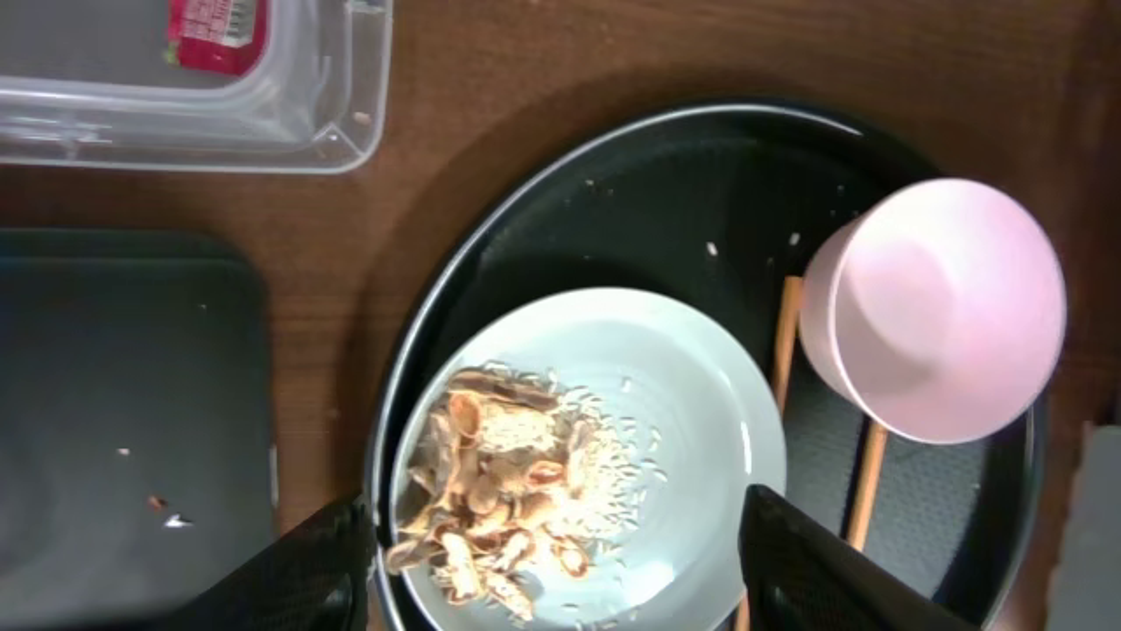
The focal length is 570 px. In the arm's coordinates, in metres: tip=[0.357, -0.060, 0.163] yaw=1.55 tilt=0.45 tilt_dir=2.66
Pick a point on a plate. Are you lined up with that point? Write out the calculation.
Plate: at (624, 342)
Where the gripper would land: (482, 373)
Error right in the picture ≈ 0.067 m
Error up in the picture ≈ 0.012 m
Picture right, in the arm's axes = (cos(yaw), sin(yaw)) = (cos(1.55), sin(1.55)) = (0.021, 1.000)
Picture up, in the arm's axes = (-sin(yaw), cos(yaw)) = (-1.000, 0.021)
Move = error right × picture right + error up × picture up = 0.067 × (0.021, 1.000) + 0.012 × (-1.000, 0.021) = (-0.011, 0.067) m
New position = tip + move = (0.357, -0.060) + (-0.011, 0.067) = (0.346, 0.007) m
Length of the move = √((-0.011)² + 0.067²) = 0.068 m
Lined up (within 0.02 m)? 0.068 ≥ 0.02, so no
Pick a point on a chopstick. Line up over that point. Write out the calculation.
Chopstick: at (792, 286)
Where the gripper would land: (482, 373)
Error right in the picture ≈ 0.157 m
Error up in the picture ≈ 0.040 m
Picture right, in the arm's axes = (cos(yaw), sin(yaw)) = (cos(1.55), sin(1.55)) = (0.021, 1.000)
Picture up, in the arm's axes = (-sin(yaw), cos(yaw)) = (-1.000, 0.021)
Move = error right × picture right + error up × picture up = 0.157 × (0.021, 1.000) + 0.040 × (-1.000, 0.021) = (-0.037, 0.158) m
New position = tip + move = (0.357, -0.060) + (-0.037, 0.158) = (0.320, 0.098) m
Length of the move = √((-0.037)² + 0.158²) = 0.162 m
Lined up before moving (within 0.02 m)? 0.162 ≥ 0.02, so no
